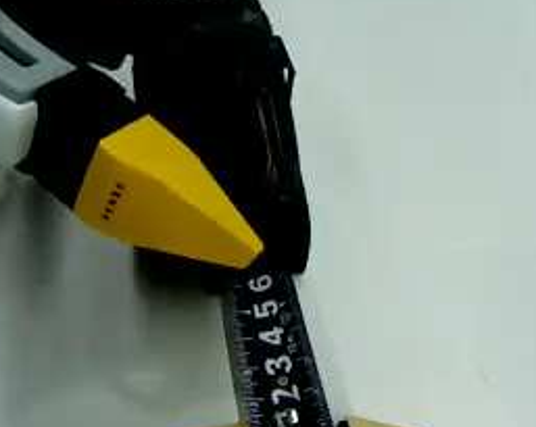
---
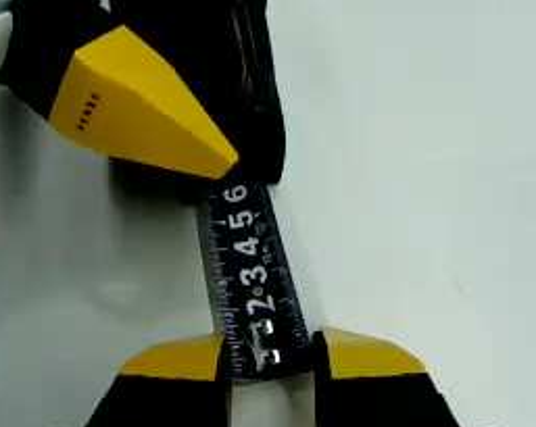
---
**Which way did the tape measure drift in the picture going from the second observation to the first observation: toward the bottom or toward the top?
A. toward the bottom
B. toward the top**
A

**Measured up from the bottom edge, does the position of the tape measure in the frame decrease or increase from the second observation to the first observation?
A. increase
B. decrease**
B

